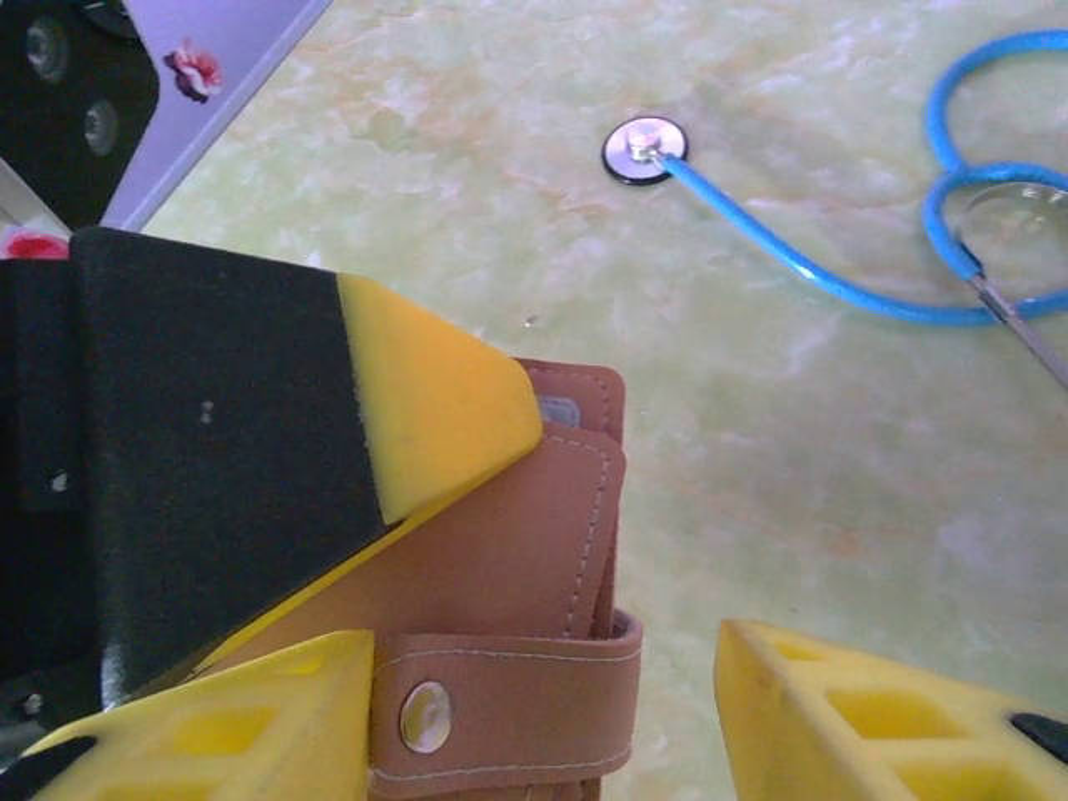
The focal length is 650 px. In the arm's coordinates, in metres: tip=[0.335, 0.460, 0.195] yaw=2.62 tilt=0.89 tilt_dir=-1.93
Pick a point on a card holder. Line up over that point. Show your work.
Card holder: at (534, 553)
Spot straight below the gripper: (556, 657)
Error right in the picture ~ -0.004 m
Error up in the picture ~ 0.016 m
Picture right, in the arm's axes = (cos(yaw), sin(yaw)) = (cos(2.62), sin(2.62)) = (-0.867, 0.498)
Picture up, in the arm's axes = (-sin(yaw), cos(yaw)) = (-0.498, -0.867)
Move = error right * picture right + error up * picture up = -0.004 * (-0.867, 0.498) + 0.016 * (-0.498, -0.867) = (-0.004, -0.016) m
Target = tip + move = (0.335, 0.460) + (-0.004, -0.016) = (0.331, 0.444) m
Length of the move = sqrt((-0.004)**2 + (-0.016)**2) = 0.016 m
Already lined up (within 0.02 m)? 0.016 < 0.02, so yes
